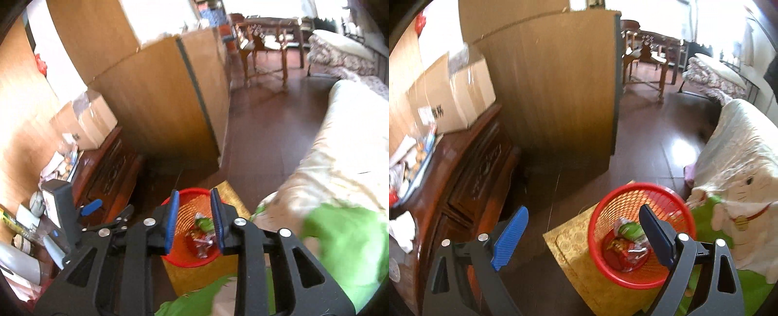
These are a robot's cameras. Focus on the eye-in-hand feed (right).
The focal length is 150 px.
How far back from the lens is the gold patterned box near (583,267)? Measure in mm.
Around 340 mm.
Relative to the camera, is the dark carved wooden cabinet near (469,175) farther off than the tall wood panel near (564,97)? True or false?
False
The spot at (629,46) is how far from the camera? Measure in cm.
I'd estimate 102.2 cm.
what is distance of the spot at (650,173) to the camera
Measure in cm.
72.3 cm, roughly.
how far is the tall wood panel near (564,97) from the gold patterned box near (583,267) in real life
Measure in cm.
About 54.9 cm.
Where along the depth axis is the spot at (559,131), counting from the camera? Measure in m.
It's roughly 0.614 m from the lens.
